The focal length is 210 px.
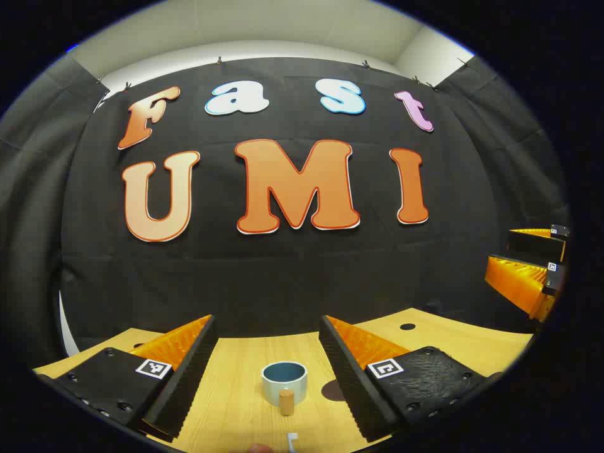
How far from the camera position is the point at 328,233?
64.1 centimetres

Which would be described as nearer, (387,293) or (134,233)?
(134,233)

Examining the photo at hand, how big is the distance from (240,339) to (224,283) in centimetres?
24.4

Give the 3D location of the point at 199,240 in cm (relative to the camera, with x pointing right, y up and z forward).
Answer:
(-30.8, -4.9, 55.3)

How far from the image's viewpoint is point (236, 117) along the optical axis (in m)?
0.583

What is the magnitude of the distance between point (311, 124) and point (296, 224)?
1.363ft

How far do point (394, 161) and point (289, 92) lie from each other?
50.8 centimetres

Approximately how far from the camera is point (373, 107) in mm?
704

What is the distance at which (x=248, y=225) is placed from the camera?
58.0 cm

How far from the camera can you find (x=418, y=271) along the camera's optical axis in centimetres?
72.1

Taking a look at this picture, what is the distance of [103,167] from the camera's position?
463 millimetres

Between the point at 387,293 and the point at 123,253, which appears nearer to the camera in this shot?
the point at 123,253

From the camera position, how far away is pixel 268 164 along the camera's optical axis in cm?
59.5

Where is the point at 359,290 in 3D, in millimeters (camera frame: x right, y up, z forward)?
(210, -253, 659)

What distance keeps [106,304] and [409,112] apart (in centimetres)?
171.1

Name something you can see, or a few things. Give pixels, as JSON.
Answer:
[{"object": "small tan wooden handle", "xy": [287, 401]}, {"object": "dark round coaster", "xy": [333, 389]}, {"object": "desktop", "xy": [238, 389]}]

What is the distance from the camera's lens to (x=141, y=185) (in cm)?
50.7
